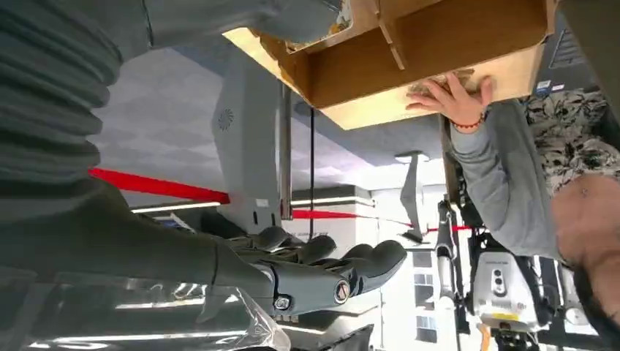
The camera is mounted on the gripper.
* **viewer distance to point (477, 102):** 22.0 in
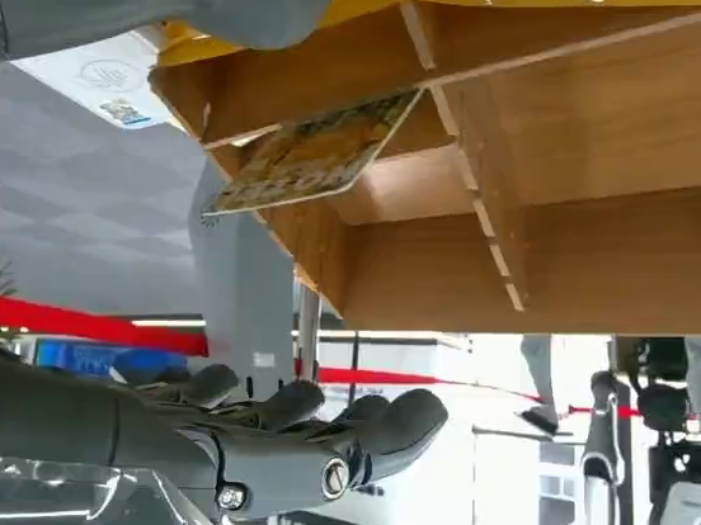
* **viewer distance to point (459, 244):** 11.6 in
